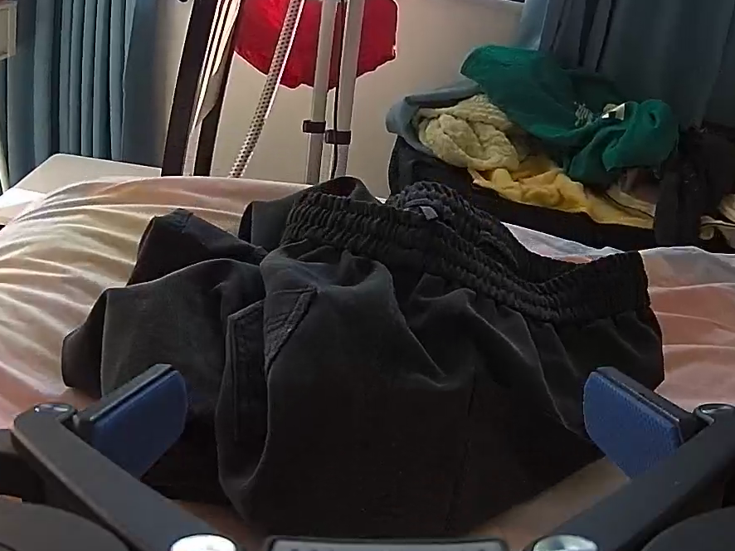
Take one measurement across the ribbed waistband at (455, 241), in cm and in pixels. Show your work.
True size ~ 31.7 cm
Edges: (300, 197), (648, 296)
Apparent size = sqrt((648 - 300)**2 + (296 - 197)**2) = 362 px
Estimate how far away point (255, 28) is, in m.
1.389
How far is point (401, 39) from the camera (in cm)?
192.5
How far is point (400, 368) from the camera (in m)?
0.386
